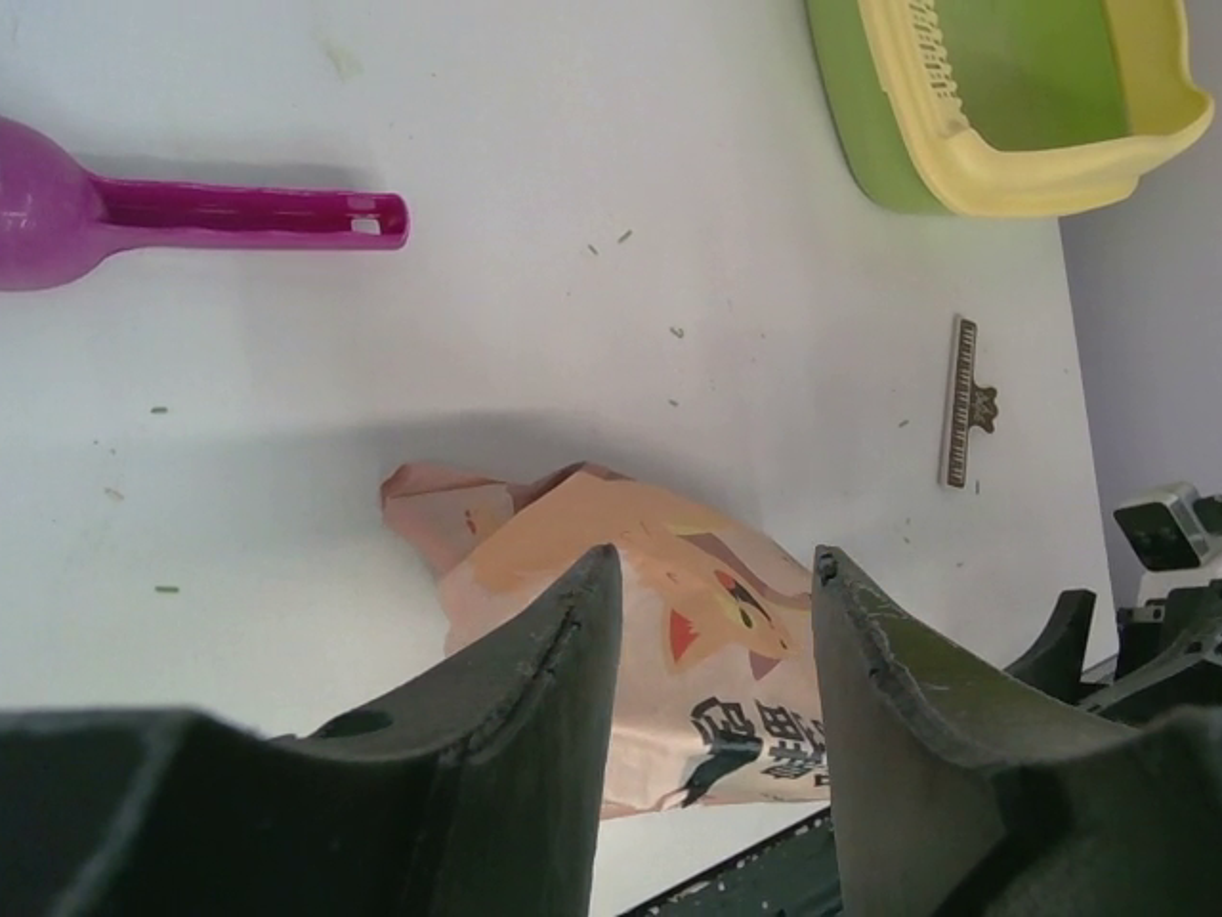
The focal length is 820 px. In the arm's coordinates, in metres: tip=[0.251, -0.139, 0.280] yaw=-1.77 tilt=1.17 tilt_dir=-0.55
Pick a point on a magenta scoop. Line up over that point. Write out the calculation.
Magenta scoop: at (20, 220)
Going straight down, the gripper lands at: (321, 581)
Error right in the image ≈ -0.114 m
Error up in the image ≈ 0.121 m
Image right, in the arm's axes = (cos(yaw), sin(yaw)) = (cos(-1.77), sin(-1.77)) = (-0.198, -0.980)
Image up, in the arm's axes = (-sin(yaw), cos(yaw)) = (0.980, -0.198)
Move = error right · image right + error up · image up = -0.114 · (-0.198, -0.980) + 0.121 · (0.980, -0.198) = (0.141, 0.088) m
Goal = tip + move = (0.251, -0.139) + (0.141, 0.088) = (0.392, -0.051) m
Distance to move = √(0.141² + 0.088²) = 0.166 m
Already lined up (within 0.02 m)? 0.166 ≥ 0.02, so no
